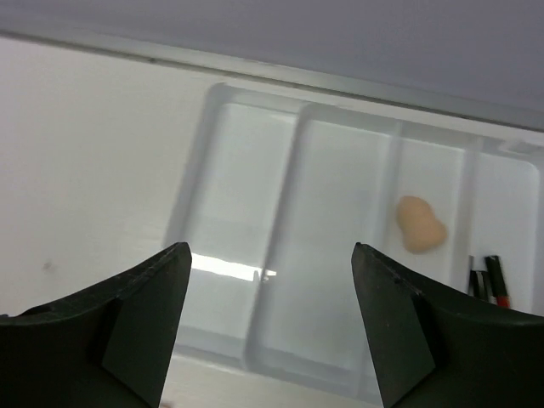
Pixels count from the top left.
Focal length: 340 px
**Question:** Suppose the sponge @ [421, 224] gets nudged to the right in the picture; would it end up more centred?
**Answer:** no

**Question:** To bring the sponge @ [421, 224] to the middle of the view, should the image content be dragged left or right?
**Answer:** left

